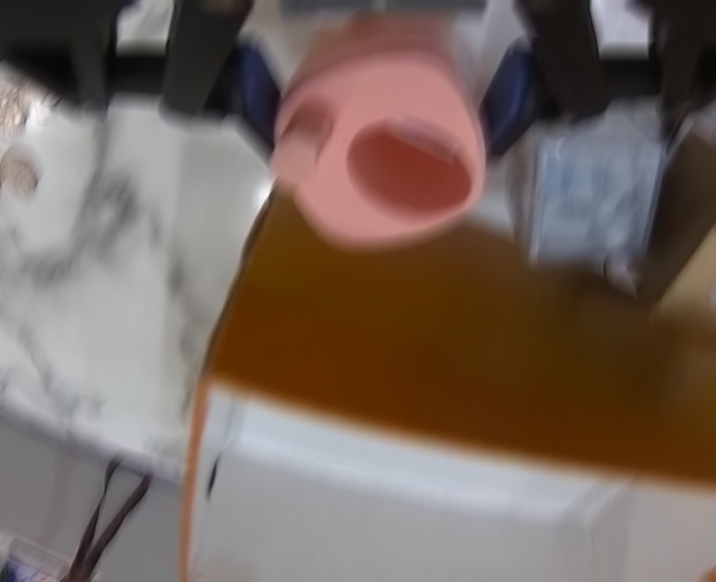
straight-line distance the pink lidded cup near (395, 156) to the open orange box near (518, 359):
70 millimetres.
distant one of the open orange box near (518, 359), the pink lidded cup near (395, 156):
The open orange box.
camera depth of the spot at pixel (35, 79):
73 millimetres.
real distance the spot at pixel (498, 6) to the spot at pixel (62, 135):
191 millimetres.
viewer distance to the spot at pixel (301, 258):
162 millimetres.
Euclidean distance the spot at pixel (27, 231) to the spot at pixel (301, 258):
184 millimetres.
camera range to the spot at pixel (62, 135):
213 millimetres.
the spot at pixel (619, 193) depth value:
160 millimetres.
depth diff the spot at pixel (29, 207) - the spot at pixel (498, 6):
73 millimetres.
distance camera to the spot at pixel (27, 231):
250 millimetres.
